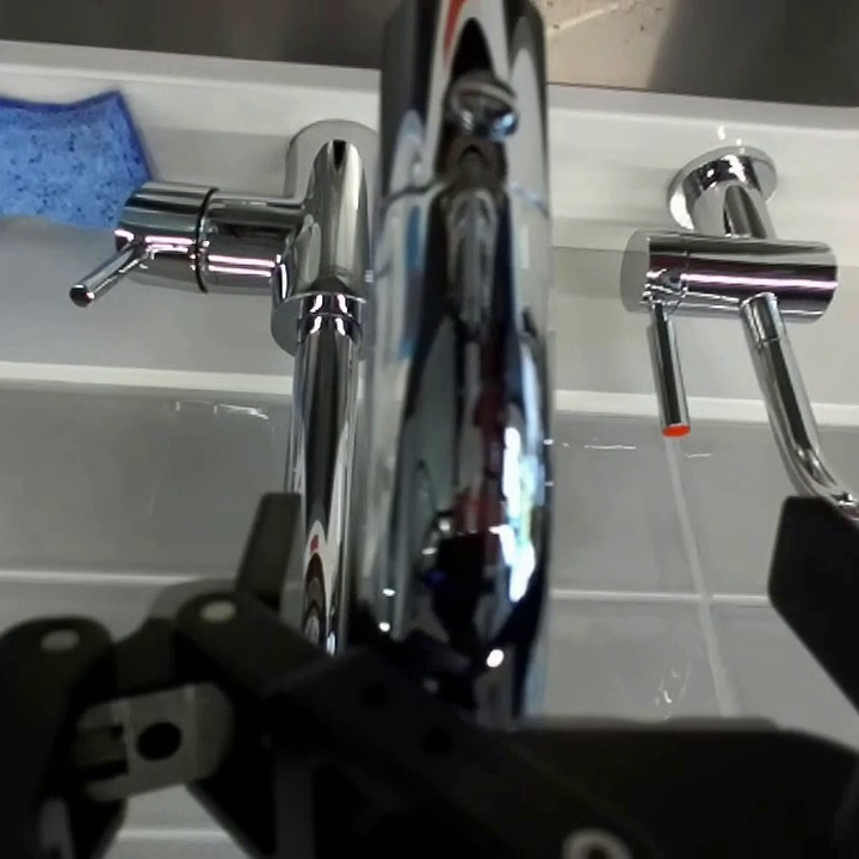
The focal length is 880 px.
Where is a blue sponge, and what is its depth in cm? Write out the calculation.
Pixel: (8, 156)
Opposite edges: (18, 100), (23, 215)
Size in the image = sqrt((23 - 18)**2 + (215 - 100)**2) = 115 px
Physical size ~ 5.7 cm
Distance = focal length * physical size / size in the image = 880 * 5.7 / 115 = 43.6 cm
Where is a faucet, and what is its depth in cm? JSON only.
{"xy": [724, 270], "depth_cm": 40.9}
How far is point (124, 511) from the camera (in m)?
0.395
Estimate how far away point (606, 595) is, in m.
0.405
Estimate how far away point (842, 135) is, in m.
0.435
